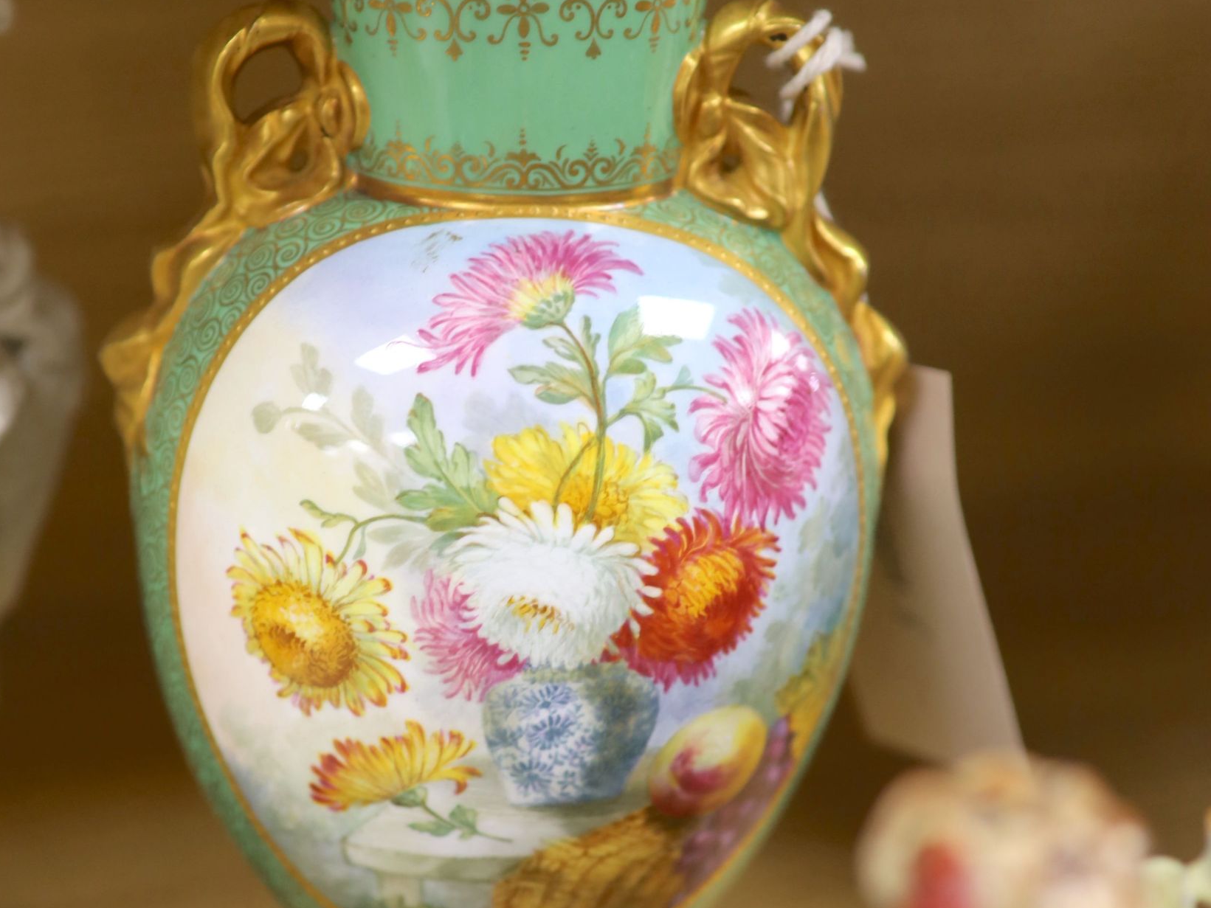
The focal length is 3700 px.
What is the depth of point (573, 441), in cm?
50.6
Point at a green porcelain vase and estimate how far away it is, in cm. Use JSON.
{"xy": [513, 504], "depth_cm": 50.6}
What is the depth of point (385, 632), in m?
0.51
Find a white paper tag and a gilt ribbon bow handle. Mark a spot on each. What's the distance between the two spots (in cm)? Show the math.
White paper tag: at (930, 603), depth ≈ 55.7 cm
Gilt ribbon bow handle: at (781, 167), depth ≈ 54.0 cm
Offset in the image plane ≈ 6.8 cm
Depth offset = 55.7 - 54.0 = 1.7 cm
Distance = √(offset in the image plane² + depth offset²) = √(6.8² + 1.7²) = 7.0 cm
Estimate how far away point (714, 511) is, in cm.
51.3
